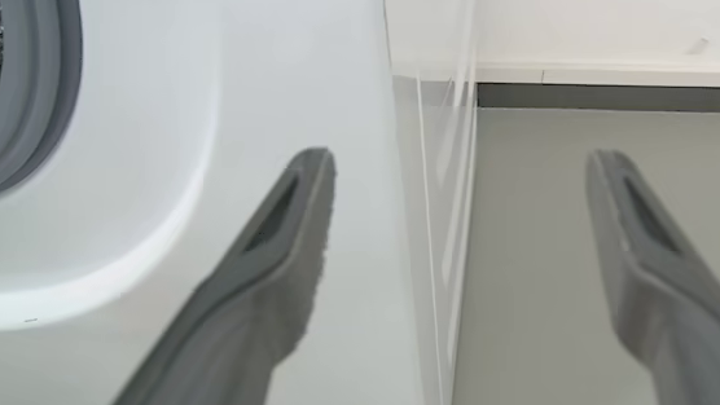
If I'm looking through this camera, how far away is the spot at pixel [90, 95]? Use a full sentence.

From the lens, the spot at pixel [90, 95] is about 31.3cm away.

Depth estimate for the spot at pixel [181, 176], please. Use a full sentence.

The spot at pixel [181, 176] is at a depth of 31.9cm.

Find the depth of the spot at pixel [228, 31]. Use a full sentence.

The spot at pixel [228, 31] sits 24.6cm from the camera.

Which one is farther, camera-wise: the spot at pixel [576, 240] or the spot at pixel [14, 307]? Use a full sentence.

As for the spot at pixel [576, 240] and the spot at pixel [14, 307], the farther away is the spot at pixel [576, 240].

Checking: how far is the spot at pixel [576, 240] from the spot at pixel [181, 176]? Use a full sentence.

The 3D distance between the spot at pixel [576, 240] and the spot at pixel [181, 176] comes to 54.0cm.

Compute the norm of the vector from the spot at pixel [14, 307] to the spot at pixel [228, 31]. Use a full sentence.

The vector from the spot at pixel [14, 307] to the spot at pixel [228, 31] has a length of 27.1cm.

